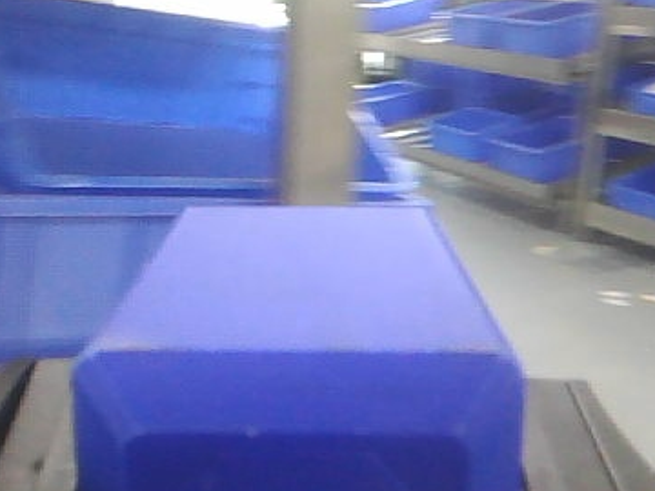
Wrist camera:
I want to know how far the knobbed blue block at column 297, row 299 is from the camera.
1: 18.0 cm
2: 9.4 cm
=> 2
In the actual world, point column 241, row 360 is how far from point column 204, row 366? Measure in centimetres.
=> 0.3 cm
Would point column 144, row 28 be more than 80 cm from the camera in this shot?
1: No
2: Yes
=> 2
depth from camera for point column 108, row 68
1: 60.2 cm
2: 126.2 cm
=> 2
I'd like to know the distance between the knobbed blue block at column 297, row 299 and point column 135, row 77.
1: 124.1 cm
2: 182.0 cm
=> 1
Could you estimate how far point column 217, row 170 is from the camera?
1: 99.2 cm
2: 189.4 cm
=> 1
